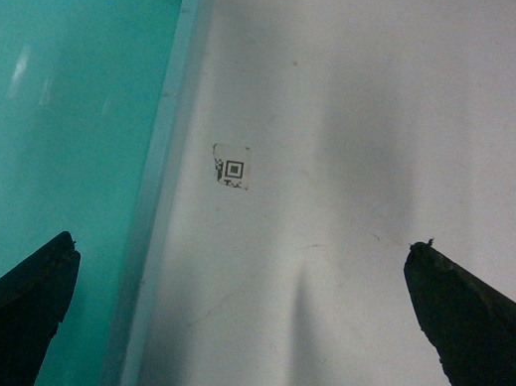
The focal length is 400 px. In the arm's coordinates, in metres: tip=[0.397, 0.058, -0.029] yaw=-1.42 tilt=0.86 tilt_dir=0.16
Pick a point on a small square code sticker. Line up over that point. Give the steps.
Small square code sticker: at (232, 170)
Spot straight below the gripper: (228, 265)
Error right in the picture ~ 0.001 m
Error up in the picture ~ 0.042 m
Picture right, in the arm's axes = (cos(yaw), sin(yaw)) = (cos(-1.42), sin(-1.42)) = (0.150, -0.989)
Picture up, in the arm's axes = (-sin(yaw), cos(yaw)) = (0.989, 0.150)
Move = error right * picture right + error up * picture up = 0.001 * (0.150, -0.989) + 0.042 * (0.989, 0.150) = (0.042, 0.005) m
Goal = tip + move = (0.397, 0.058) + (0.042, 0.005) = (0.439, 0.063) m
Length of the move = sqrt(0.042**2 + 0.005**2) = 0.042 m
Lined up already (within 0.02 m)? 0.042 >= 0.02, so no
